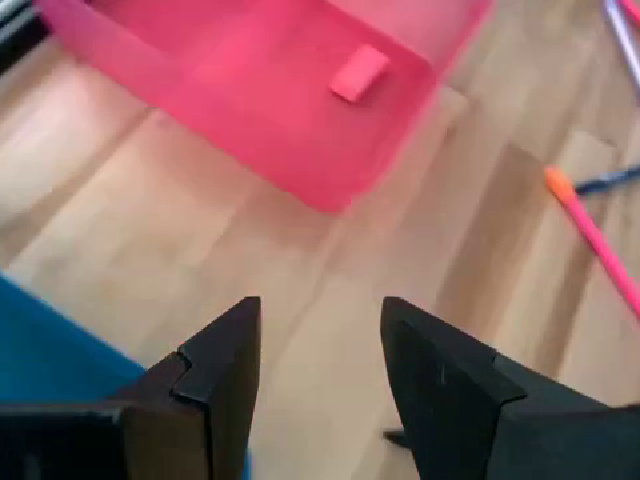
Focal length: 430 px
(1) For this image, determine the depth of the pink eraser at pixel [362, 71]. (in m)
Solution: 0.319 metres.
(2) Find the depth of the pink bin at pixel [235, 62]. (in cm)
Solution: 31.4 centimetres.
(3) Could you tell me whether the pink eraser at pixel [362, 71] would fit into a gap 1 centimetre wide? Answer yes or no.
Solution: No.
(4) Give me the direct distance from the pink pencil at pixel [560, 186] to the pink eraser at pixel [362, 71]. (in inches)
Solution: 6.6 inches.
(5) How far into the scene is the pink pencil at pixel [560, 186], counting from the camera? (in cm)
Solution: 31.2 centimetres.
